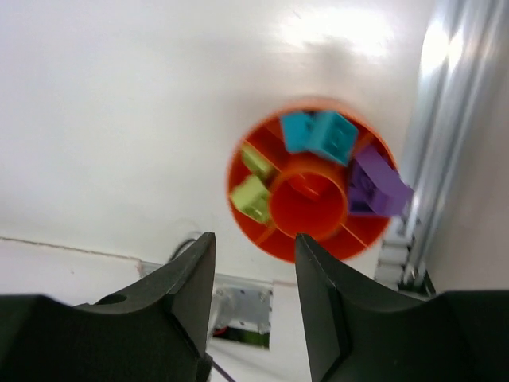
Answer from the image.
what sideways move puts the gripper in line with the orange container at pixel (313, 208)?
Options: right by 5.4 cm | left by 5.4 cm
right by 5.4 cm
In the approach direction, what's the distance between the fingertips and the orange container at pixel (313, 208)?
Options: 18.3 cm | 5.9 cm | 10.4 cm | 32.2 cm
10.4 cm
